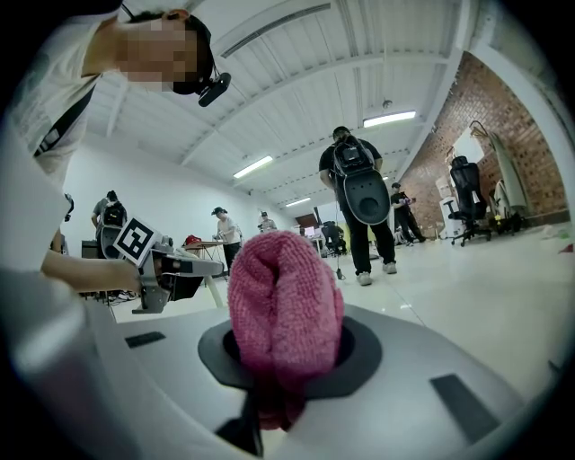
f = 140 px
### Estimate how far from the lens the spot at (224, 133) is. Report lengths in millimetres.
about 2311 mm

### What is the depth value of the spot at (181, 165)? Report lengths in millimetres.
about 2605 mm

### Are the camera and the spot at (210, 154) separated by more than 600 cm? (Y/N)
N

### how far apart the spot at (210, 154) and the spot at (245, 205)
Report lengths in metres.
about 2.169 m

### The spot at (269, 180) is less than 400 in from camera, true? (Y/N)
Y

